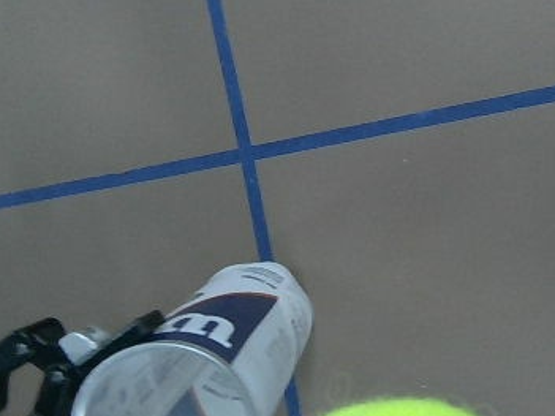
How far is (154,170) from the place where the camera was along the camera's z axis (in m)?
0.53

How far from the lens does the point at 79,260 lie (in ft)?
1.81

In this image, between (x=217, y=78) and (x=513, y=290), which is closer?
(x=513, y=290)

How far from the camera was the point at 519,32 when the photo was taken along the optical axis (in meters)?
0.45

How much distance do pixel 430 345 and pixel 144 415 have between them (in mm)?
211

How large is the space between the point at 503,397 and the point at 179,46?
1.061 ft

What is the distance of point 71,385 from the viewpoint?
0.32 metres

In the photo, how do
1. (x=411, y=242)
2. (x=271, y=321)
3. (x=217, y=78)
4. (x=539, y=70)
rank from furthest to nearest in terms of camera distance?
1. (x=217, y=78)
2. (x=411, y=242)
3. (x=539, y=70)
4. (x=271, y=321)

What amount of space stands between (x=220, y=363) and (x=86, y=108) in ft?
0.91

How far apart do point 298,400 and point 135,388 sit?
19.7 centimetres

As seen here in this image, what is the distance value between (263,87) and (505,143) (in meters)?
0.17

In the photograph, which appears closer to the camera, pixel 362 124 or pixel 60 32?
pixel 362 124

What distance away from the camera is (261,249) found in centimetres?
50.9

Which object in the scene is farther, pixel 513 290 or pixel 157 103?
pixel 157 103

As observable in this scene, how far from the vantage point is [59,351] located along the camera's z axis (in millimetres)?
323

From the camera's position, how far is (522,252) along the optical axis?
1.497ft

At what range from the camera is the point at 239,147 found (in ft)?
1.67

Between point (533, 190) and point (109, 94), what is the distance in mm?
302

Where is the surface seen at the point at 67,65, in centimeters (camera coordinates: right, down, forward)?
(-15.2, -10.3, 54.2)

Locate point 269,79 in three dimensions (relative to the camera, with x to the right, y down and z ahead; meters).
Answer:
(-0.005, -0.087, 0.498)

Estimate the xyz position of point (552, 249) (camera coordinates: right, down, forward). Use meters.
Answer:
(0.174, 0.026, 0.450)

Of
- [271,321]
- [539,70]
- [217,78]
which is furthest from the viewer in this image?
[217,78]

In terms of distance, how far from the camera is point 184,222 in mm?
525
